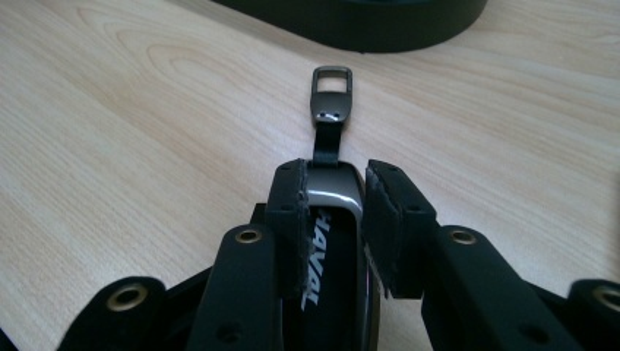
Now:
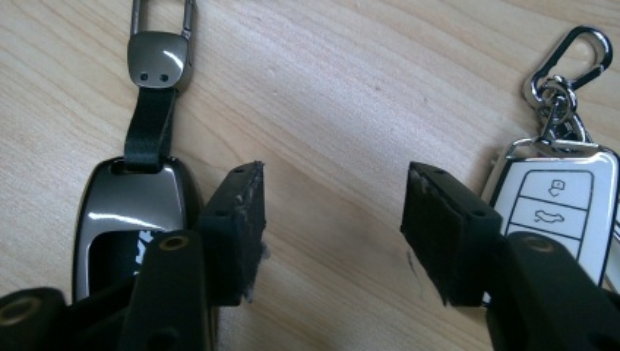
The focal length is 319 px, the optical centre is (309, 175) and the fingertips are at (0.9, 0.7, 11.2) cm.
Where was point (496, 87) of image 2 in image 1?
[606, 128]
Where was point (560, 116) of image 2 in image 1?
out of view
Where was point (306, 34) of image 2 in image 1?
[432, 96]
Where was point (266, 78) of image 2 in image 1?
[405, 122]
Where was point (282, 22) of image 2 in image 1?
[413, 90]
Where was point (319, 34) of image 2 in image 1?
[443, 97]
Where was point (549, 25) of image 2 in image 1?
out of view
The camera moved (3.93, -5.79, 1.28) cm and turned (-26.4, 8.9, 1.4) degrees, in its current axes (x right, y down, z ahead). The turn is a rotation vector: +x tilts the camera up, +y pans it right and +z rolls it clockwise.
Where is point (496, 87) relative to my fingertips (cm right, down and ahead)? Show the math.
In image 1: (606, 128)
Lens distortion: small
Corrected for the turn = (606, 128) rotated by (26.4, -8.9, -1.4) degrees = (566, -35)
Parallax in y = -35 − 87 = -122 px
Pixels from centre = -35 − 175 = -210 px
Depth = (focal length × move down − pixels from centre × move ahead) / parallax = (319 × (-5.79) − (-210) × 1.28) / (-122) = (-1847.01 − (-268.8)) / (-122) = -1578.21 / (-122) = 12.9 cm
Right of the camera = (x − centre x) × depth / focal length = (496 − 309) × 12.9 / 319 = 7.6 cm
Down from the camera = (y − centre y) × depth / focal length = (87 − 175) × 12.9 / 319 = -3.6 cm
From the fingertips = (right, down, depth) − fingertips = (7.6, -3.6, 12.9) − (0.9, 0.7, 11.2) = (6.7, -4.3, 1.7) cm
Between the fingers? no
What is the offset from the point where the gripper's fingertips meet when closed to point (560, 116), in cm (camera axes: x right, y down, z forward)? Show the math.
In image 1: out of view, so can't triangulate
Estimated depth ≈ 12.1 cm
Right of the camera = (x − centre x) × depth / focal length = (560 − 309) × 12.1 / 319 = 9.5 cm
Down from the camera = (y − centre y) × depth / focal length = (116 − 175) × 12.1 / 319 = -2.2 cm
From the fingertips = (right, down, depth) − fingertips = (9.5, -2.2, 12.1) − (0.9, 0.7, 11.2) = (8.6, -2.9, 0.9) cm
Between the fingers? no
